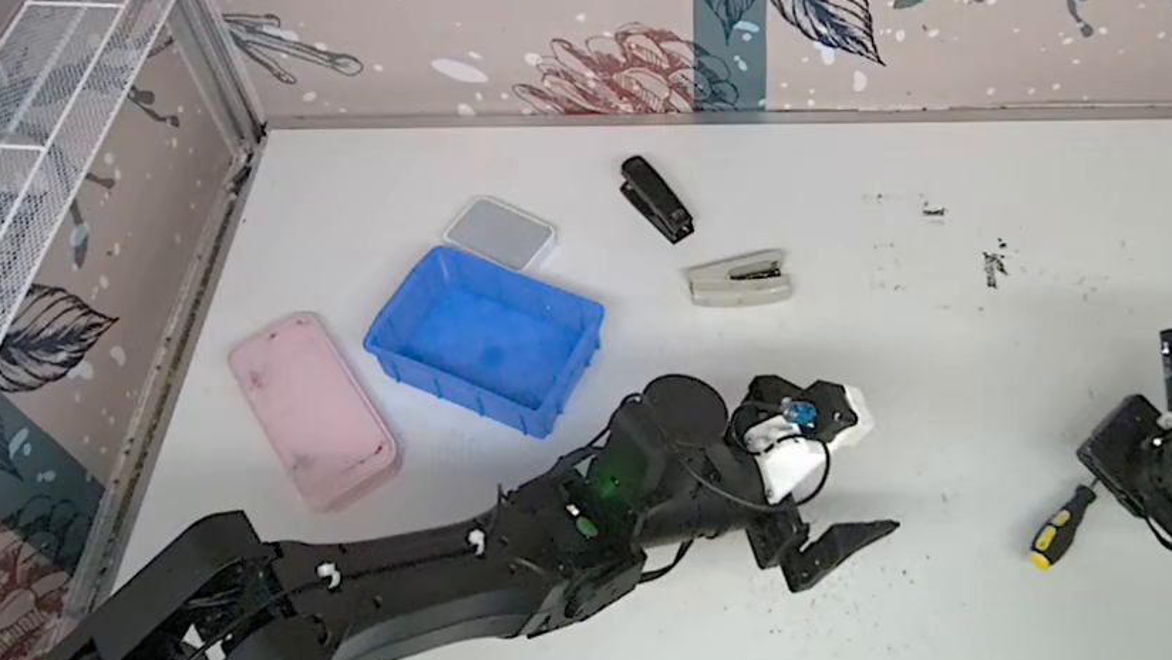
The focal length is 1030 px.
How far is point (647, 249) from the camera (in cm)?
112.3
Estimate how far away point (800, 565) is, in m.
0.717
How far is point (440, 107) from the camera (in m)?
1.254
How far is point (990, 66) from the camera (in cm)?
122.3
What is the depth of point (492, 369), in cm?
101.6
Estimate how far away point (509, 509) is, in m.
0.619
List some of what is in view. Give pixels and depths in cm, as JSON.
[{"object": "beige stapler", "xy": [744, 278], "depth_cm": 105.7}, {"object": "black stapler", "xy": [642, 182], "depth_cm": 112.5}, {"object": "grey plastic container", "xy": [498, 229], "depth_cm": 111.2}]
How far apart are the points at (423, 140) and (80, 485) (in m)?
0.496
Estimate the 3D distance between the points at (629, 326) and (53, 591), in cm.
56.1
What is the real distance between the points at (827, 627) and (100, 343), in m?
0.724
